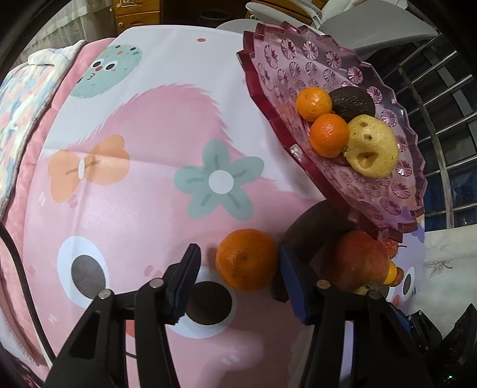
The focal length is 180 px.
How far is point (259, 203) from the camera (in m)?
0.160
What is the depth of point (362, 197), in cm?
15.5
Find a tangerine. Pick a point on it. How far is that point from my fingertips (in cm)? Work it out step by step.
Where the fingertips would meet: at (237, 250), depth ≈ 13.1 cm
Tangerine: at (246, 260), depth ≈ 11.5 cm
Forward = object depth - fingertip depth = 11.5 - 13.1 = -1.6 cm
Right of the fingertips ≈ 0.6 cm
Down from the fingertips ≈ 0.2 cm
Distance = √(forward² + right² + down²) = √((-1.6)² + 0.6² + 0.2²) = 1.7 cm
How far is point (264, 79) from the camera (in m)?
0.133
